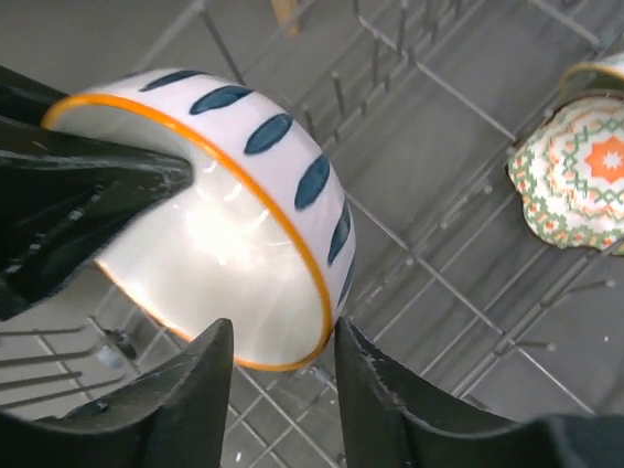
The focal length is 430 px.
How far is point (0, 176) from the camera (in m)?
0.115
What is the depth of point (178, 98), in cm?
11.5
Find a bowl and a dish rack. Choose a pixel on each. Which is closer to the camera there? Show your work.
Bowl: at (251, 247), depth ~ 17.5 cm
Dish rack: at (518, 325), depth ~ 31.6 cm
Depths: 17.5 < 31.6
Closer to the camera: bowl
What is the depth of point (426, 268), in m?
0.338
